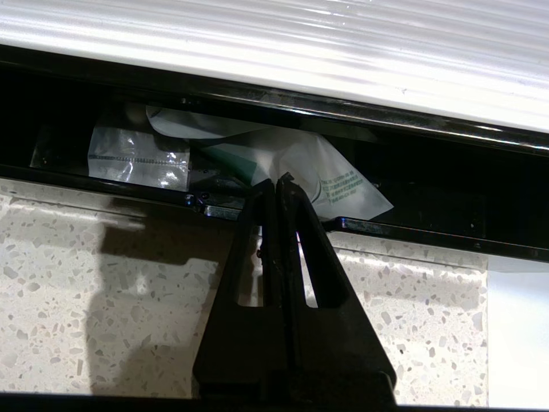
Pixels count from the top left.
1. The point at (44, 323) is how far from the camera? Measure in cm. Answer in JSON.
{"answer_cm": 14.7}
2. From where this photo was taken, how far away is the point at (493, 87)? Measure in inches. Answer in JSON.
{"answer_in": 4.6}
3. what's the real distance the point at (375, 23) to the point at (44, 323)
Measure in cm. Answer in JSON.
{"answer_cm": 16.7}
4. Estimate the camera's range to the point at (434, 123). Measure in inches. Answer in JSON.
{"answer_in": 4.4}
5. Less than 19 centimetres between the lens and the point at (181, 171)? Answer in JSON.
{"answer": true}
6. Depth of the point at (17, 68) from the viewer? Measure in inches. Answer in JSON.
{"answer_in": 3.9}
